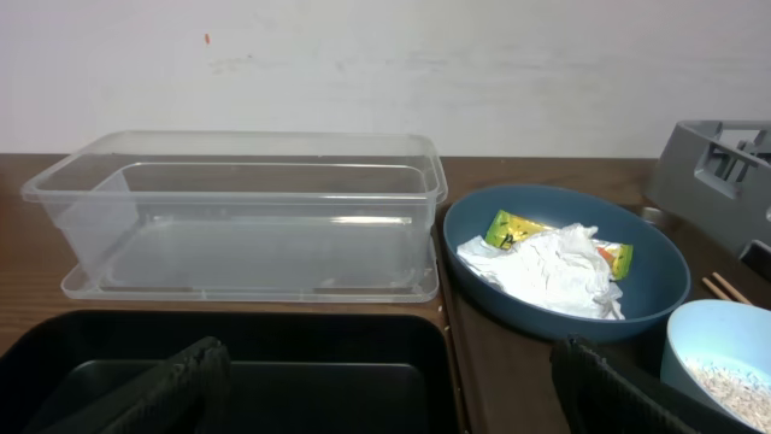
Query: The black tray located at column 339, row 374 — how much sideways and how much up or down to line up (cm)?
Result: Left by 3.4 centimetres and down by 14.9 centimetres
Query: The brown tray located at column 504, row 367, left or right of the fingertips, and how much (cm)?
Result: Right by 8.5 centimetres
Query: As the gripper's camera sees it, which way, up or down, to aim at the brown tray located at column 504, row 367?
Result: Down
Query: Please tell me the depth of the black tray located at column 339, row 374 as seen from the camera. Answer in cm.
Result: Approximately 27.7 centimetres
